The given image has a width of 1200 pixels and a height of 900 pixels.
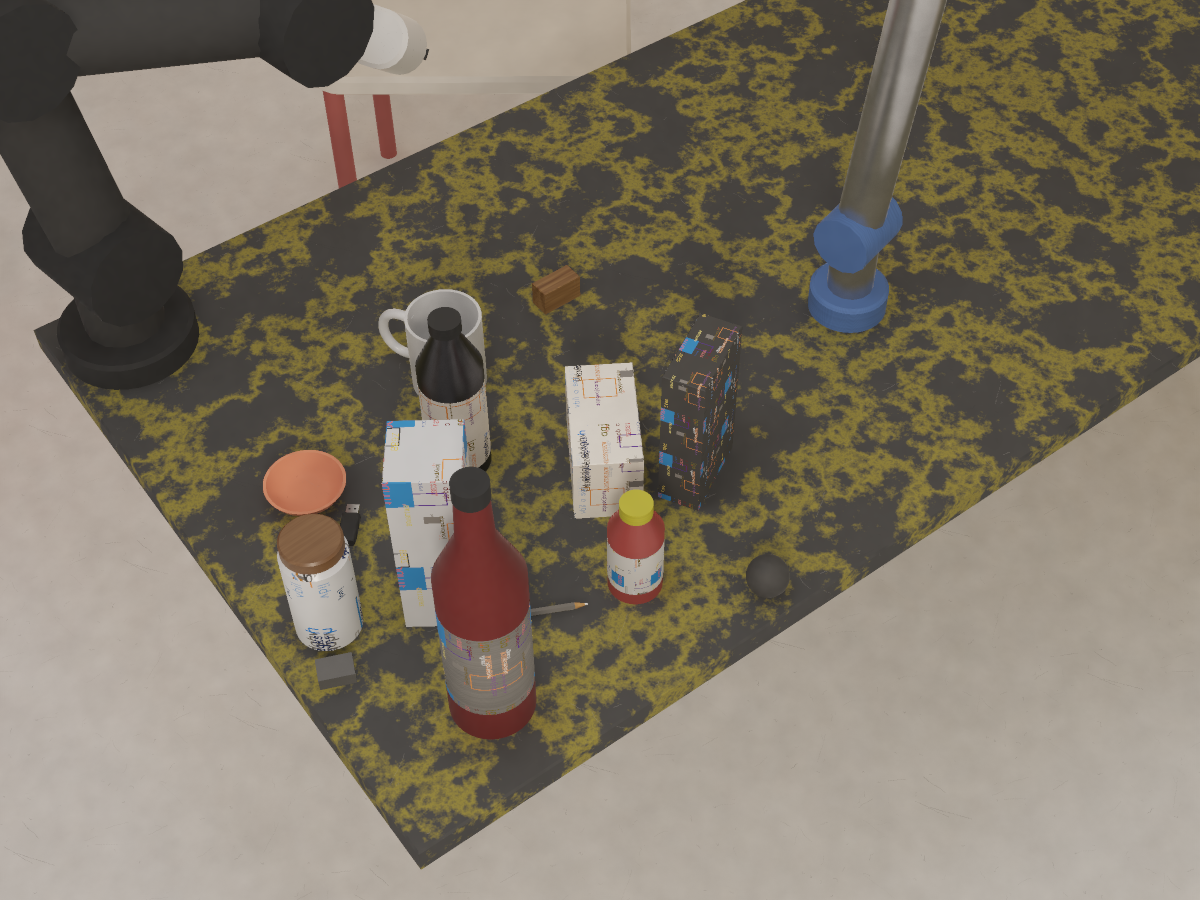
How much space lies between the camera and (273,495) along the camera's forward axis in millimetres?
1574

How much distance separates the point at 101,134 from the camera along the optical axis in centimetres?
289.3

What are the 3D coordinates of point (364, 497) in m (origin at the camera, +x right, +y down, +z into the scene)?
(-0.225, 0.045, 1.589)

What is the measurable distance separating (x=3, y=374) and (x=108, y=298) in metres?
1.04

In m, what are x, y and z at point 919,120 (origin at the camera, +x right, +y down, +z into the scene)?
(0.375, -0.386, 1.948)

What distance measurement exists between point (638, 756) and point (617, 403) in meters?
0.69

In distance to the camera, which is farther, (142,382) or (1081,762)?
(1081,762)

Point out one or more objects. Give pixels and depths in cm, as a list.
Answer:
- bottle [635,549]: 144.4 cm
- bowl [304,482]: 159.6 cm

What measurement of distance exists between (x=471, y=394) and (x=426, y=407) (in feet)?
0.15

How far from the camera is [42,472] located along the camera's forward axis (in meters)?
2.40

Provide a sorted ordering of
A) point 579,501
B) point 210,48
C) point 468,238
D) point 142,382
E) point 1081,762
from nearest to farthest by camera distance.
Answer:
1. point 210,48
2. point 579,501
3. point 142,382
4. point 468,238
5. point 1081,762

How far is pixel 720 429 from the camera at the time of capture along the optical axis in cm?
155.0

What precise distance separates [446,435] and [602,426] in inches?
8.47

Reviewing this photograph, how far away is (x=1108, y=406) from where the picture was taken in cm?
166.8

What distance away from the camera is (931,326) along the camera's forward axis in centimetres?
173.1

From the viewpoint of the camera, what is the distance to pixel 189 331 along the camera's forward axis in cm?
169.0

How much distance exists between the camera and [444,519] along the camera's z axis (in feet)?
4.50

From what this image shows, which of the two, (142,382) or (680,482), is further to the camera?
(142,382)
